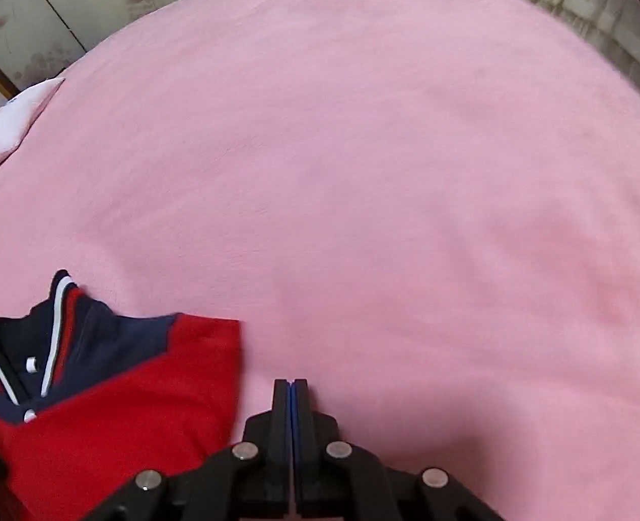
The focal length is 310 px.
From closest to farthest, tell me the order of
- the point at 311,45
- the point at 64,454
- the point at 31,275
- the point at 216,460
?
the point at 216,460 < the point at 64,454 < the point at 31,275 < the point at 311,45

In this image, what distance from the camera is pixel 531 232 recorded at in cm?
11.6

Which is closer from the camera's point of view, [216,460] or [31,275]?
[216,460]

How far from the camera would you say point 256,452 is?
6.6 cm

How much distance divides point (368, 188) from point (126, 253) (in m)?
0.137

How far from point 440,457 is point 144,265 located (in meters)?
0.165

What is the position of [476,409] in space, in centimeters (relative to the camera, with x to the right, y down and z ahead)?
(5.8, 5.0, 9.2)

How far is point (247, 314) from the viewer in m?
0.125

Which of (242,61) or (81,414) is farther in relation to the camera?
(242,61)

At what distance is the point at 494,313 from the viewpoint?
10.6 centimetres

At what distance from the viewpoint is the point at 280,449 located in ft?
0.225

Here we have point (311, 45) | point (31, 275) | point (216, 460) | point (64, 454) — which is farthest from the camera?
point (311, 45)

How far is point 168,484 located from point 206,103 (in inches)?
9.63

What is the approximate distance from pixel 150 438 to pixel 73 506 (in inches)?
2.59

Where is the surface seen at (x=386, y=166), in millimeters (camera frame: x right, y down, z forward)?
(33, -46, 146)

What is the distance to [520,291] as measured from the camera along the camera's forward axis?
10.7cm

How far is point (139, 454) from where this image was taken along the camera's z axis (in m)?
0.092

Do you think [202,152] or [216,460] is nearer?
[216,460]

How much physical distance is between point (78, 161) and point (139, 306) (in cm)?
22.6

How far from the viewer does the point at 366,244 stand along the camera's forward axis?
0.129 m

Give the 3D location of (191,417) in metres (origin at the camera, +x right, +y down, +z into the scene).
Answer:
(-0.049, 0.059, 0.101)

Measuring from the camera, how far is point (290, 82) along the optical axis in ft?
0.659
